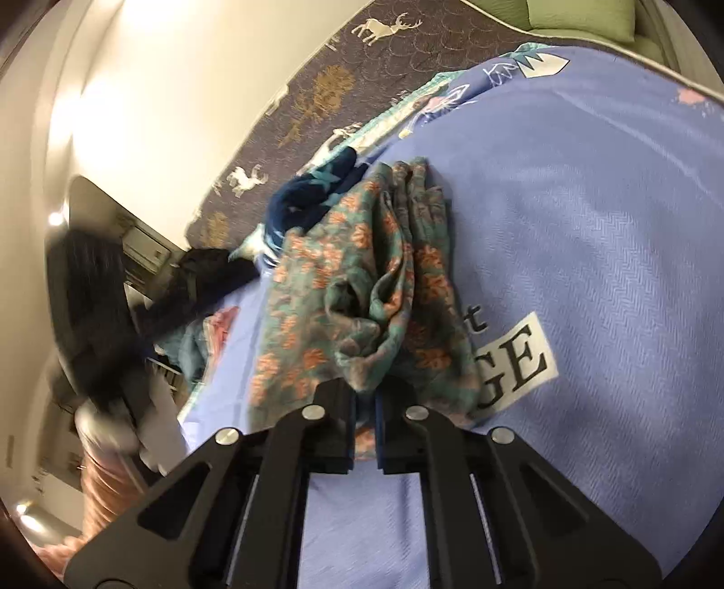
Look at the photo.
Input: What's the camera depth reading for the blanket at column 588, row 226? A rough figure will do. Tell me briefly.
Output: Estimated at 5 inches.
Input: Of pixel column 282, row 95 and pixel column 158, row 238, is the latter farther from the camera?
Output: yes
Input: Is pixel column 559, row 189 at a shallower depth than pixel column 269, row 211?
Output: yes
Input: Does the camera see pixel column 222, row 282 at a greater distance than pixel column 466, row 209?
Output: no
